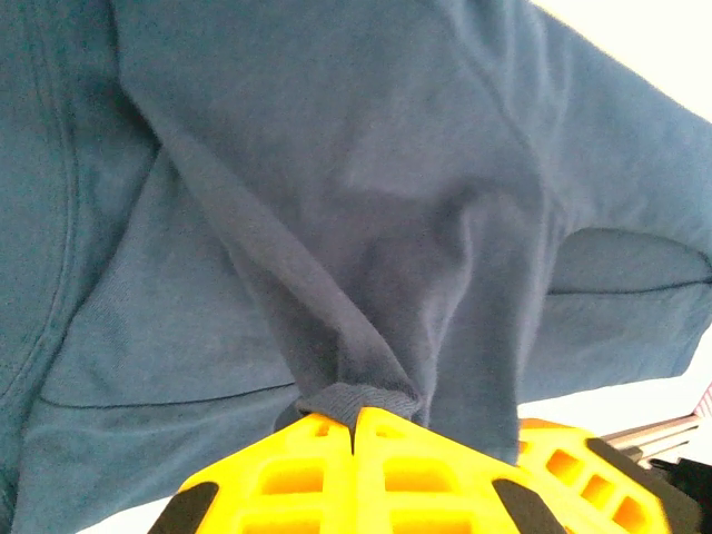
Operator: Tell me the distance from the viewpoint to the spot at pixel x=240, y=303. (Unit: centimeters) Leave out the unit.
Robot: 17.9
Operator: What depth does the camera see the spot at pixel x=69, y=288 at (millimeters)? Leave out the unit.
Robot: 144
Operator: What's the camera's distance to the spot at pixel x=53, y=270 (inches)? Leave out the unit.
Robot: 5.5
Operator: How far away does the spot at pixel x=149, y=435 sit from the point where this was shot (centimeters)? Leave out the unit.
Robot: 18.2
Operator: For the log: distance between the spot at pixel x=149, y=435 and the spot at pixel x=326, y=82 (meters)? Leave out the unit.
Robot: 0.159
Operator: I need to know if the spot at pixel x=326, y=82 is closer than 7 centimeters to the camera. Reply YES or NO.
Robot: NO
